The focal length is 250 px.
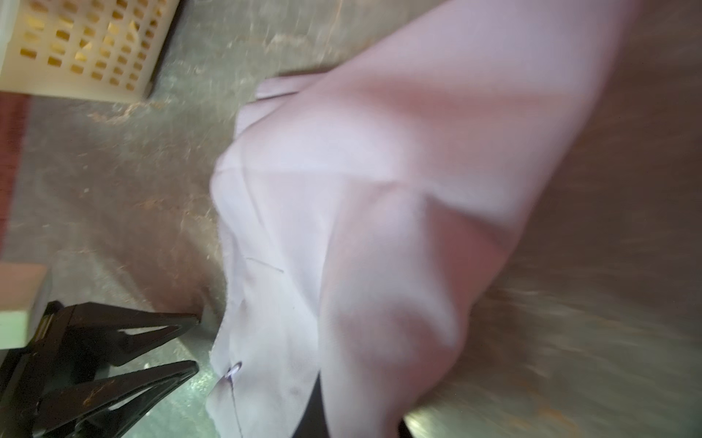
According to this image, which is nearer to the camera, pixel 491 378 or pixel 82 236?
pixel 491 378

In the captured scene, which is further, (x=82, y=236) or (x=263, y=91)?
(x=82, y=236)

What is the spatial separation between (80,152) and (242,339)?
0.378m

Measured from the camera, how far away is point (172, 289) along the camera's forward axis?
248 millimetres

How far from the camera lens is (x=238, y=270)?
0.624 ft

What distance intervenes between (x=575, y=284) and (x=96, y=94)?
38.9cm

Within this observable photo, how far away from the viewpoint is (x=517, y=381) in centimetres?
12.6

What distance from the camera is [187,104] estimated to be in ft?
0.801

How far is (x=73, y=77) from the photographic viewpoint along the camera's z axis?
0.687 ft

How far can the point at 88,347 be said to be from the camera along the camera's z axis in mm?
191

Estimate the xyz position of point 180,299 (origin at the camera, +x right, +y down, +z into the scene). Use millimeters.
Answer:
(-164, 78, 242)

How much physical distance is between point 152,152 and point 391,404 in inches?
12.59

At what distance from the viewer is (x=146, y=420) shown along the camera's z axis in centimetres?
26.2

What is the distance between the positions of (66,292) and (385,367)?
497 mm

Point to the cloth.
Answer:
(379, 197)

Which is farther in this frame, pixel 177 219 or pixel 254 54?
pixel 177 219

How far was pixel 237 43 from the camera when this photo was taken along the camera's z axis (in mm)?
217

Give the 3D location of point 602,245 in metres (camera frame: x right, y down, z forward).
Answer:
(0.119, 0.014, 0.114)
